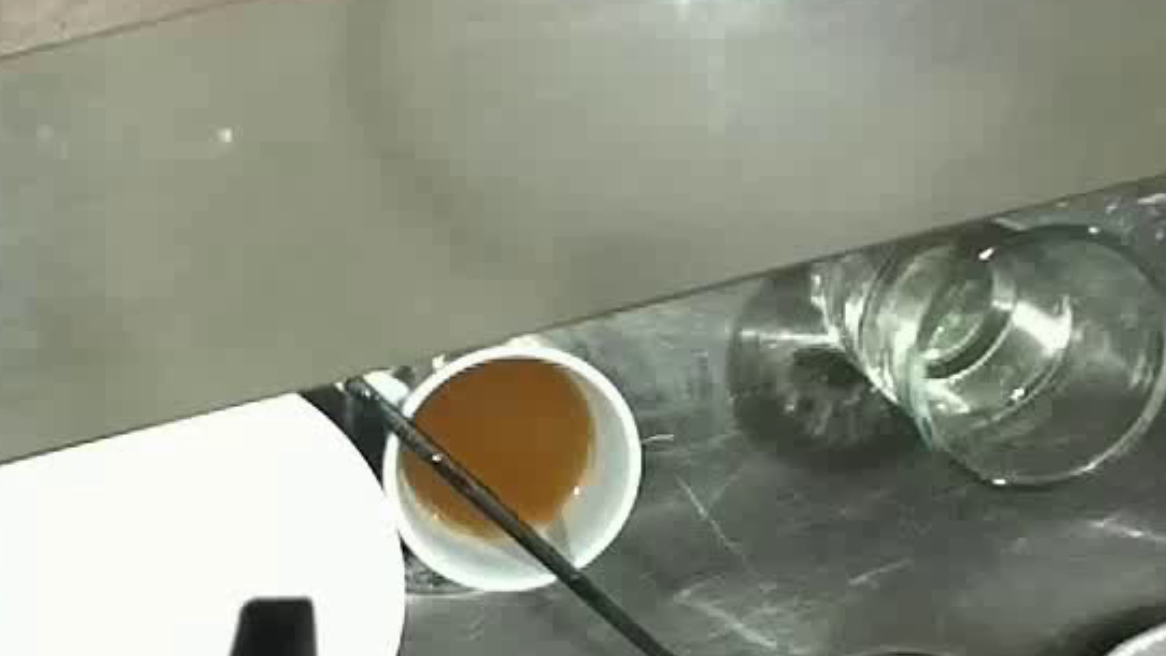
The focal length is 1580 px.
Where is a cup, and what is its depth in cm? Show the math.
Position in the image: (463, 549)
Endpoints: (478, 473), (580, 359)
Size in pixels = √((580 - 478)² + (473 - 359)²) = 153 px
Physical size ≈ 5.3 cm
Depth = focal length × physical size / size in pixels = 1580 × 5.3 / 153 = 54.7 cm
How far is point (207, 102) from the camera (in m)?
0.378
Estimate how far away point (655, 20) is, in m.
0.384
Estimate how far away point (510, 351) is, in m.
0.533
